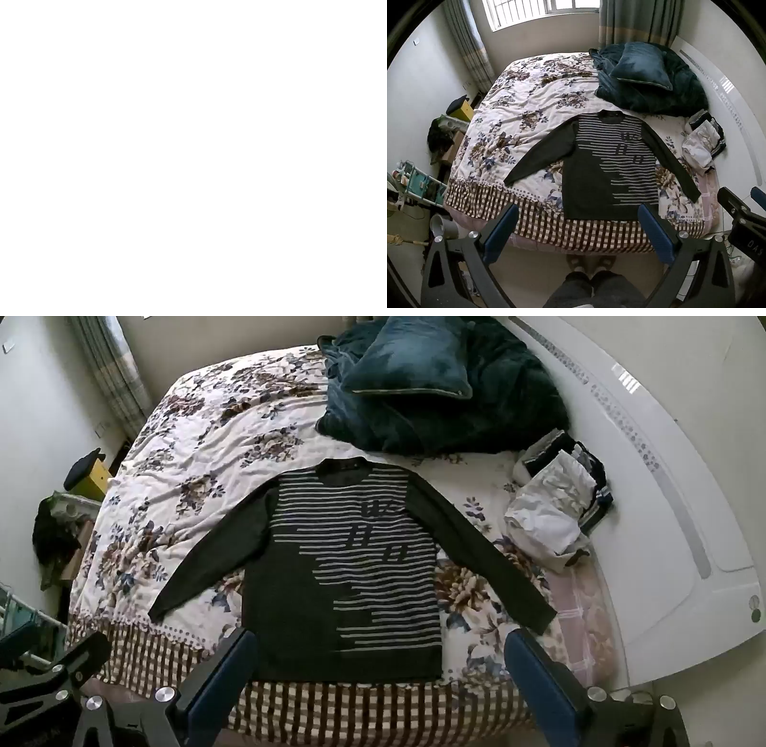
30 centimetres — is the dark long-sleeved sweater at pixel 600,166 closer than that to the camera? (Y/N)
N
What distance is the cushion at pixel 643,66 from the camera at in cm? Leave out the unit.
73.0
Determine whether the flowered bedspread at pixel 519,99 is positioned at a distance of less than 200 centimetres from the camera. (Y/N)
Y
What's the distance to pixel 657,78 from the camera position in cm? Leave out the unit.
69.2
